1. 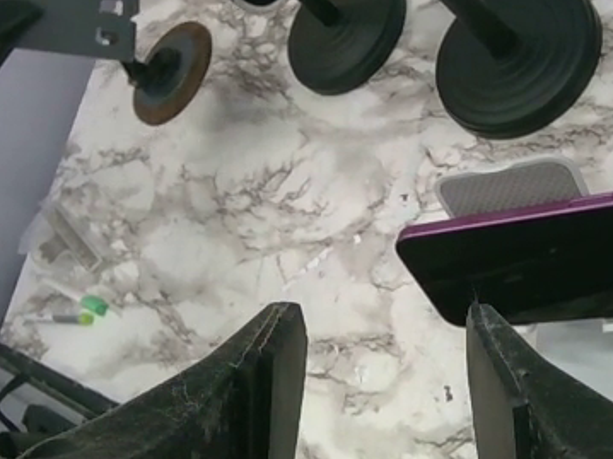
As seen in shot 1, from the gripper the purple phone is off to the right.
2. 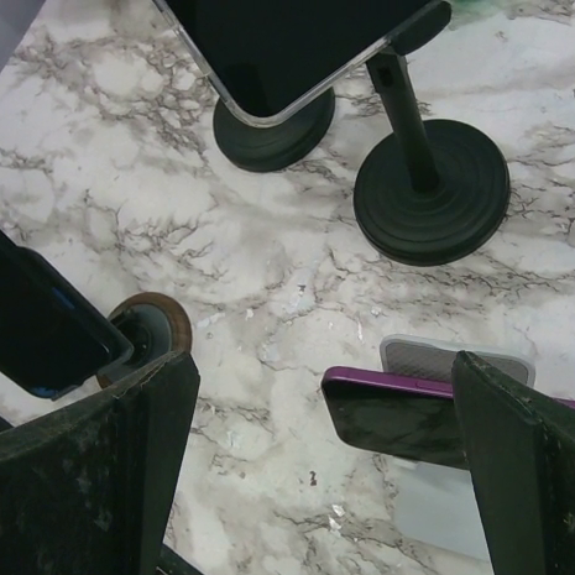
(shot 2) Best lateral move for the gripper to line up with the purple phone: right.
